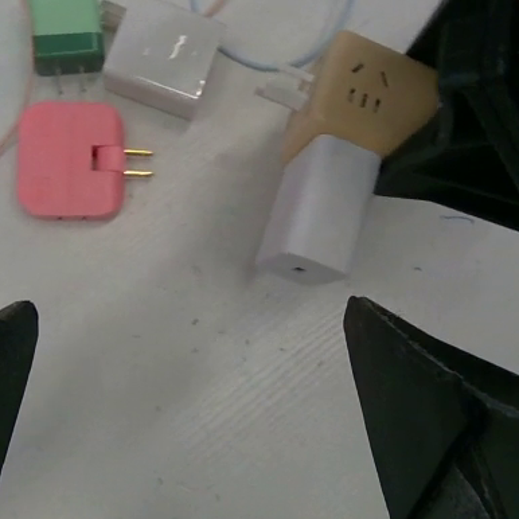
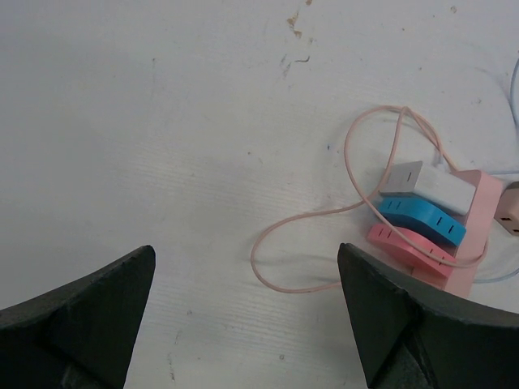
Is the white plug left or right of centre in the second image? Right
